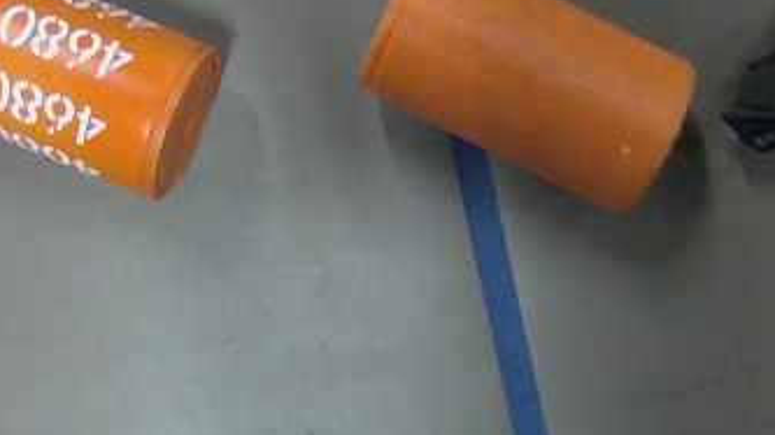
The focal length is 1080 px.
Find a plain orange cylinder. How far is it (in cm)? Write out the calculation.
Pixel: (517, 70)
Edge pixels: (389, 7), (669, 148)
Size in pixels = √((669 - 389)² + (148 - 7)²) = 313 px
True size ≈ 8.0 cm
Distance from the camera = focal length · true size / size in pixels = 1080 · 8.0 / 313 = 27.6 cm
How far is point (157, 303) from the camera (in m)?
0.329
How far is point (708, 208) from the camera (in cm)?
31.9
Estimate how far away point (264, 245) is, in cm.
32.6
